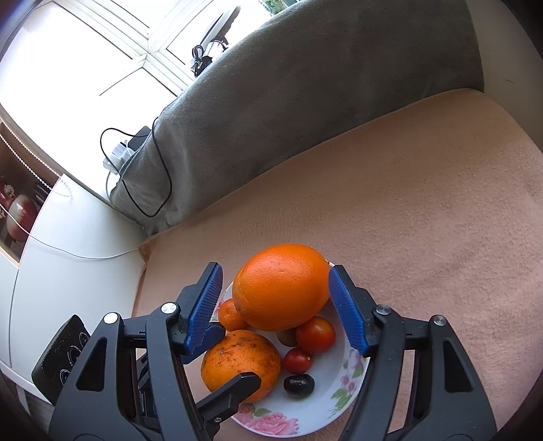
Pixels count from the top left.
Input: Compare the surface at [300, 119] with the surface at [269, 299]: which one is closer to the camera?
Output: The surface at [269, 299], it seems.
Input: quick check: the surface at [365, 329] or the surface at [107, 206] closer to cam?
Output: The surface at [365, 329] is closer.
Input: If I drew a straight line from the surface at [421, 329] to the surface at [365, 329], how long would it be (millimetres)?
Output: It comes to 28 mm.
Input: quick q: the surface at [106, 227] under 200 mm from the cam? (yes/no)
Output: no
